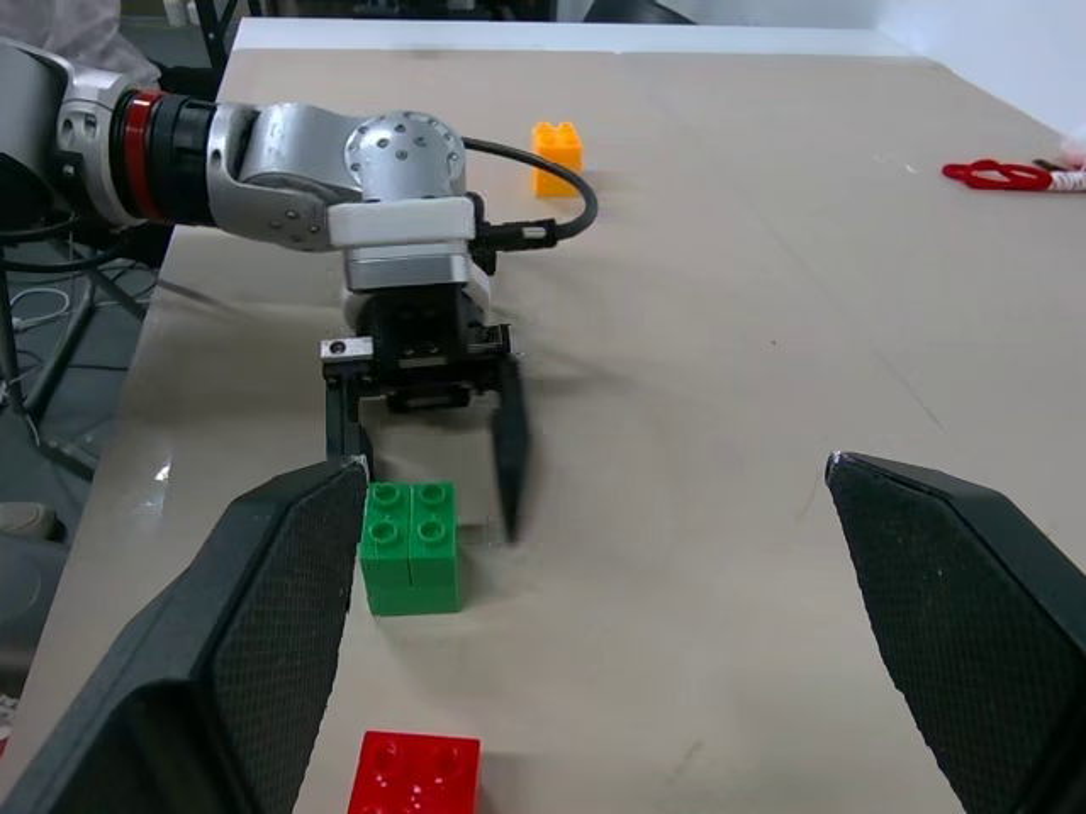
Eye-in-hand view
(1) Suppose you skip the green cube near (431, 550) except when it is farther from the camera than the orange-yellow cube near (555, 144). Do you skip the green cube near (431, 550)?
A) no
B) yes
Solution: B
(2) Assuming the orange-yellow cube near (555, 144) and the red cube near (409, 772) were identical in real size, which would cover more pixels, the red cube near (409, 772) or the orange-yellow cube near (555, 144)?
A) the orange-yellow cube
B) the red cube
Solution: B
